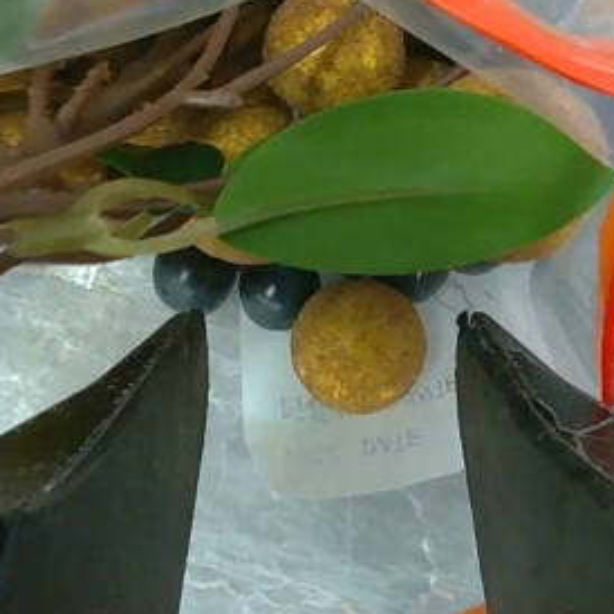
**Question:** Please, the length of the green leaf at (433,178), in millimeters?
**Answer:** 42mm

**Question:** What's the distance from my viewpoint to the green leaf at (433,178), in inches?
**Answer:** 3.7in

